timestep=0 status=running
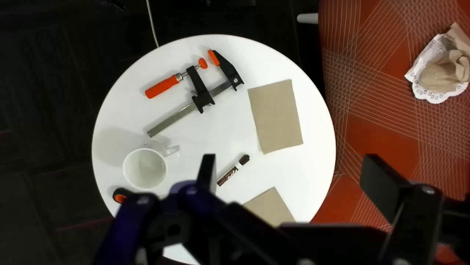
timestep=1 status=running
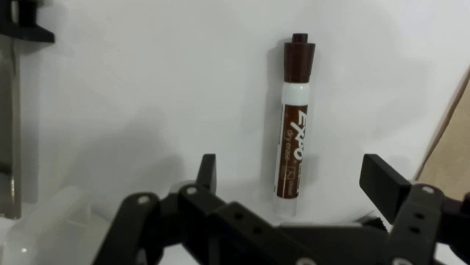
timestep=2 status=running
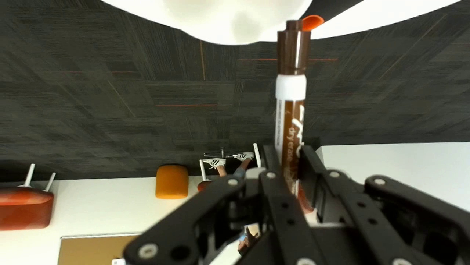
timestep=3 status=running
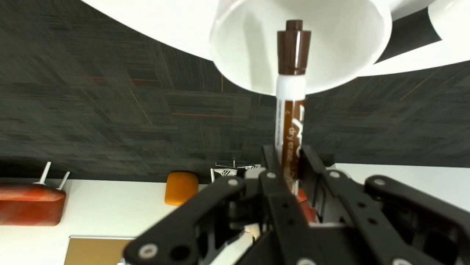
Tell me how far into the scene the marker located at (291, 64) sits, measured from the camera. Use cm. roughly 15.4 centimeters
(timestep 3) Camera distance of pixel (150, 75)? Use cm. roughly 180.9 centimeters
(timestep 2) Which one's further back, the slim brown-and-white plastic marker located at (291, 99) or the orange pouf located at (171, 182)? the orange pouf
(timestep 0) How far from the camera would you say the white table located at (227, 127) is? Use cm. roughly 65.8 centimeters
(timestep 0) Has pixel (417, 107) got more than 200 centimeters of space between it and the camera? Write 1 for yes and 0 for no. 0
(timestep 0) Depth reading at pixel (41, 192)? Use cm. roughly 143.9 centimeters
